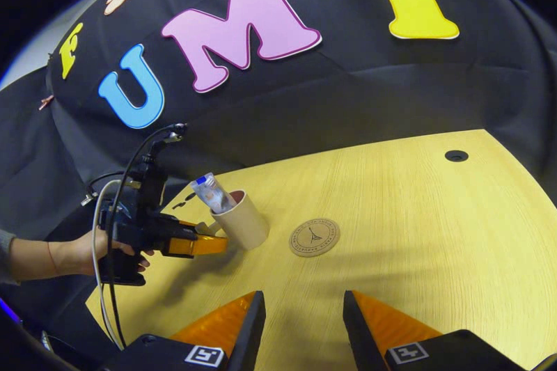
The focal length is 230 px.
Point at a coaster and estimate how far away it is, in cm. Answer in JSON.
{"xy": [313, 237], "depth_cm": 35.7}
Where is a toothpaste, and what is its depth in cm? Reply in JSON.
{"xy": [209, 192], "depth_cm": 33.6}
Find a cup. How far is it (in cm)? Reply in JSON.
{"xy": [240, 220], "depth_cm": 36.7}
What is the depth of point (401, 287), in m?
0.23
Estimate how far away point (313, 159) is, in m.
0.62
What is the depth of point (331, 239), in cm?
33.8
